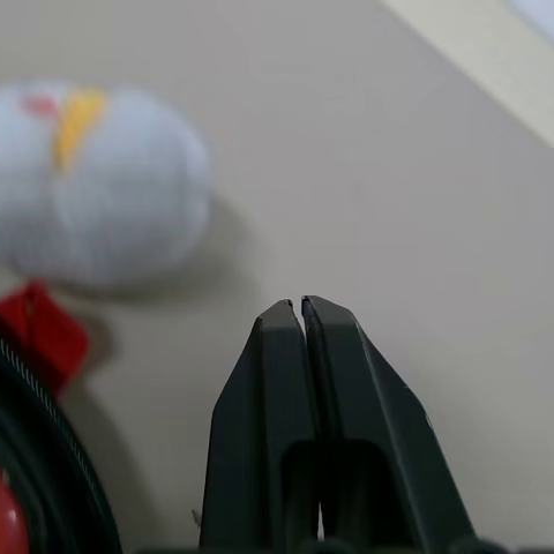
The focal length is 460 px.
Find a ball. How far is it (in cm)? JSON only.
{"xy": [66, 178], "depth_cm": 11.2}
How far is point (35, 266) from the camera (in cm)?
12.5
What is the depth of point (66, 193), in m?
0.113
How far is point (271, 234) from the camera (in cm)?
19.1
